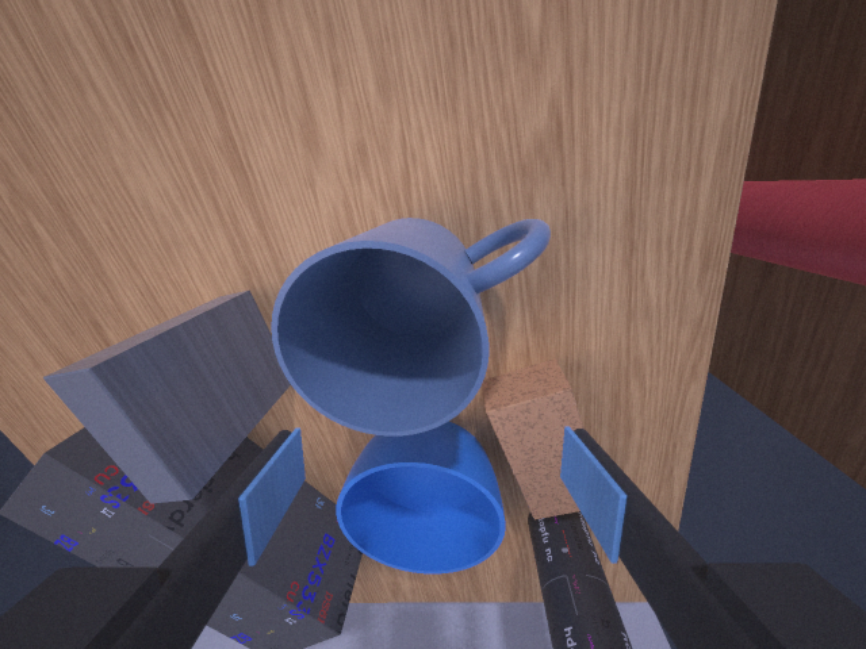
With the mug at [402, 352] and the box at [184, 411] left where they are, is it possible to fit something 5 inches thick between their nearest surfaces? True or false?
False
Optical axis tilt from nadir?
About 25°
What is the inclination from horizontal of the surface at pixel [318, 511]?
About 90°
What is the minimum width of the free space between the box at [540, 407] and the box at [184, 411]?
About 6 inches
